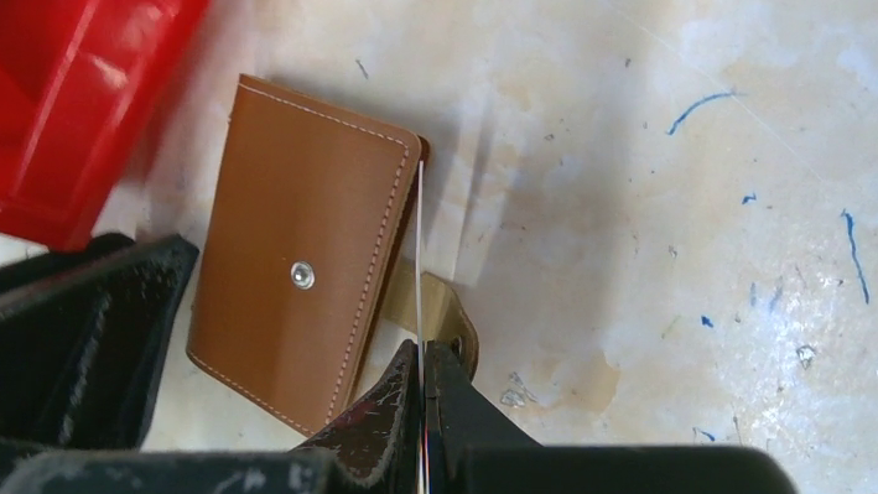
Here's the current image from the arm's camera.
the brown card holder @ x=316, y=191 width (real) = 2.9 inches
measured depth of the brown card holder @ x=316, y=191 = 6.4 inches
